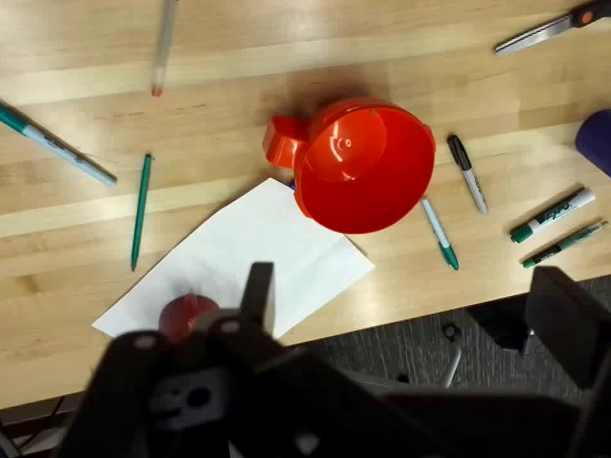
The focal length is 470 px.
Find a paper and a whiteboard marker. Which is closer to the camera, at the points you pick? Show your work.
Paper: at (266, 229), depth ≈ 54.2 cm
Whiteboard marker: at (554, 214), depth ≈ 63.3 cm
Depths: 54.2 < 63.3
Closer to the camera: paper
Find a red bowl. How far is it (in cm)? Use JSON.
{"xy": [365, 166], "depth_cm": 53.3}
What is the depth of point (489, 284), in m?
0.685
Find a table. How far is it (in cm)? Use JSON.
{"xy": [38, 330], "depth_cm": 55.0}
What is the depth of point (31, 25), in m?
0.385
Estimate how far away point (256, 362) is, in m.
0.098
